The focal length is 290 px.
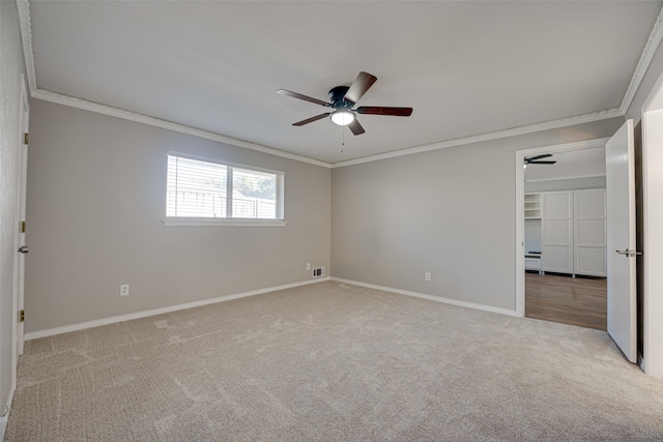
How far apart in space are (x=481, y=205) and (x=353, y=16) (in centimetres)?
317

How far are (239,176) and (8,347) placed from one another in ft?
10.2

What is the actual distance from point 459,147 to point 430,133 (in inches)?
23.4

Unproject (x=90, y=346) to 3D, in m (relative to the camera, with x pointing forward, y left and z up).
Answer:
(2.58, 2.18, -1.13)

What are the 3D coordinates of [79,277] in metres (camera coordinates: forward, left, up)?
(3.01, 2.66, -0.60)

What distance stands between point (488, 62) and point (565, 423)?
97.9 inches

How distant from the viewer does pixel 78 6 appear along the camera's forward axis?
5.66 ft

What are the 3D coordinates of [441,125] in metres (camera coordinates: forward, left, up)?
(3.66, -1.41, 1.22)

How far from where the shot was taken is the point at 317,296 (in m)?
4.48

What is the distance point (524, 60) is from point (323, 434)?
292 cm

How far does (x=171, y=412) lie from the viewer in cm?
170

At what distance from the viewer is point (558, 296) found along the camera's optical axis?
4711 mm

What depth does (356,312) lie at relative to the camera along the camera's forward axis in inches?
146

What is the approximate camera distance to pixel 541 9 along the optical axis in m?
1.69

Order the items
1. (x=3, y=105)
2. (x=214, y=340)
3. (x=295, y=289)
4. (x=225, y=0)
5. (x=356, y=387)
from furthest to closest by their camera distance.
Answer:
(x=295, y=289)
(x=214, y=340)
(x=356, y=387)
(x=225, y=0)
(x=3, y=105)

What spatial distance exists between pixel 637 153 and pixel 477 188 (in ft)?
5.33

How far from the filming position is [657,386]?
79.6 inches

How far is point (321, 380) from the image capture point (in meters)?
2.08

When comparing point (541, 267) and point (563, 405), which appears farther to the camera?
point (541, 267)

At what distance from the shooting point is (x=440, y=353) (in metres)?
2.53

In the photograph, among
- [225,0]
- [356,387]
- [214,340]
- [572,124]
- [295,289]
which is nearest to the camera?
[225,0]

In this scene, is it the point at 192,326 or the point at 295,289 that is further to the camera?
the point at 295,289

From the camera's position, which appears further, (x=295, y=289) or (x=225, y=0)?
(x=295, y=289)
